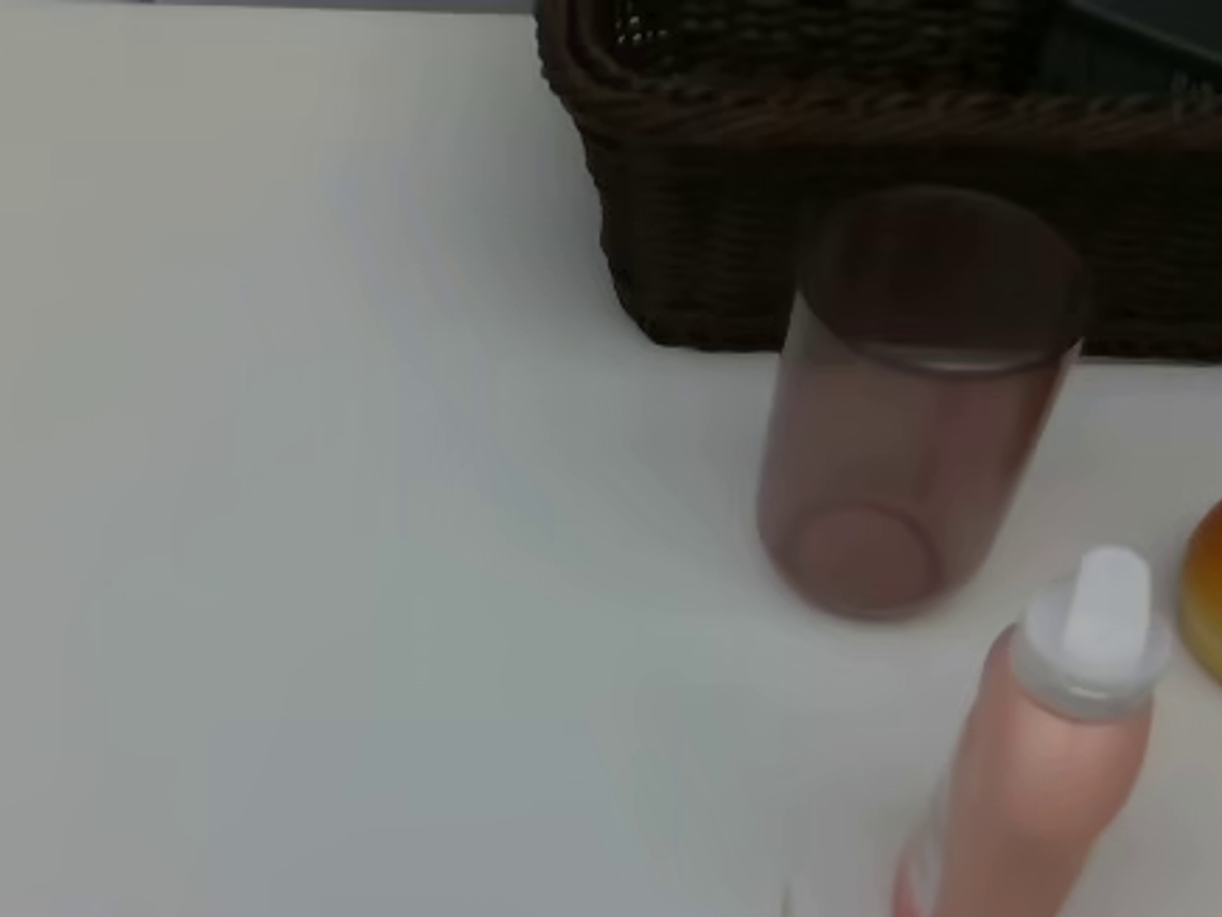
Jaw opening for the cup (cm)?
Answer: About 6.2 centimetres
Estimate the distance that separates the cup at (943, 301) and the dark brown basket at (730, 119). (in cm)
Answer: About 8.7 centimetres
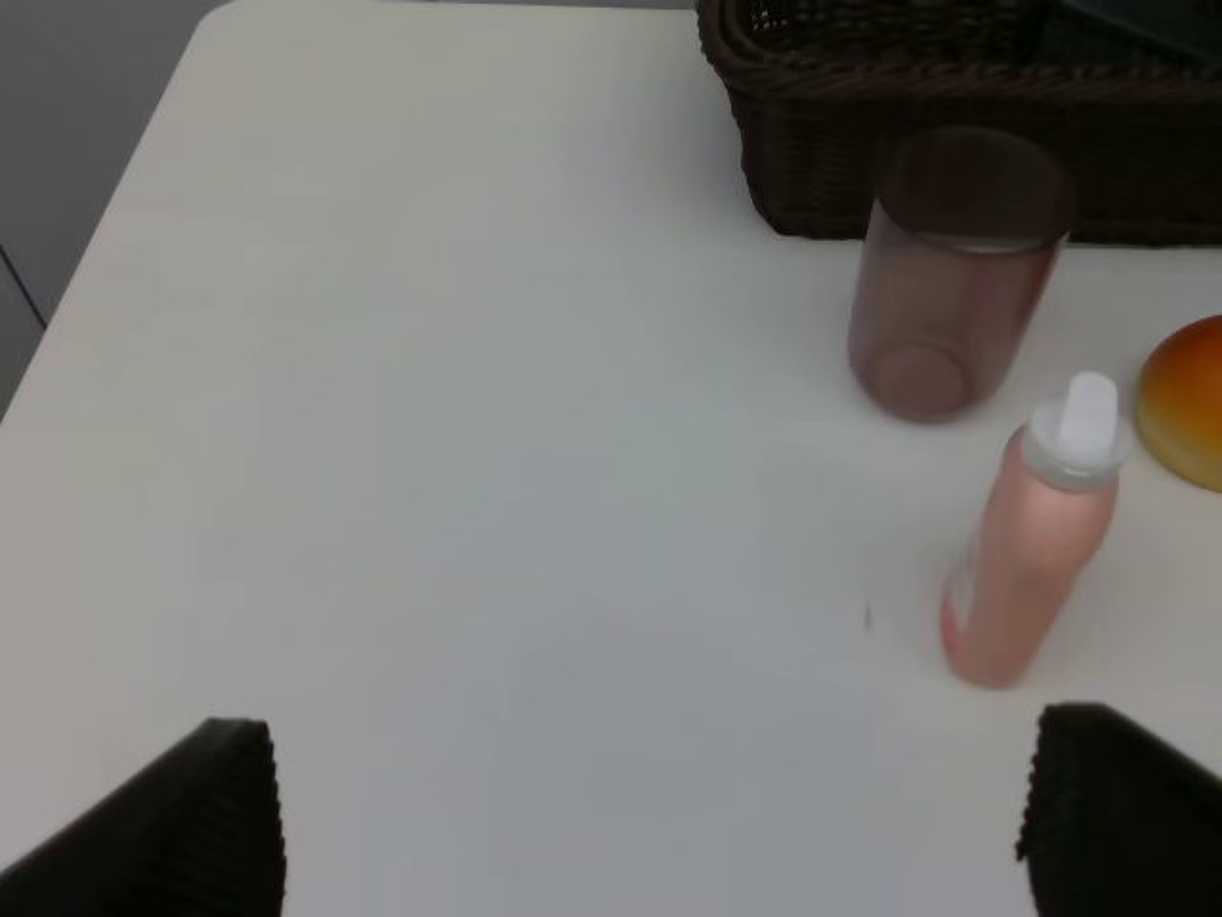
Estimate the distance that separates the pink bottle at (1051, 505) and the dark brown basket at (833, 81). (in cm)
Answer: About 20.4 centimetres
